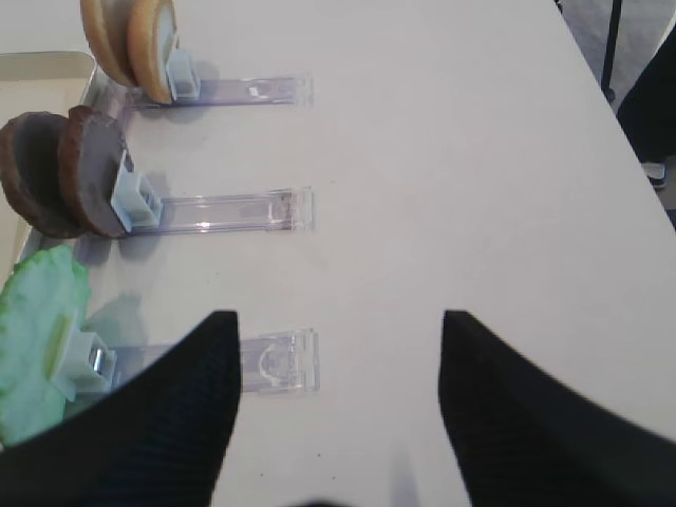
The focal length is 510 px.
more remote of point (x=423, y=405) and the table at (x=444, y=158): The table at (x=444, y=158)
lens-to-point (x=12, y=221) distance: 34.7 cm
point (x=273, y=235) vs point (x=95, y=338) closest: Point (x=95, y=338)
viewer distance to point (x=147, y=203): 33.4 cm
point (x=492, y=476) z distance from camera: 9.0 cm
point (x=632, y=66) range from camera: 160.4 cm
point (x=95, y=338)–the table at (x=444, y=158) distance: 27.6 cm
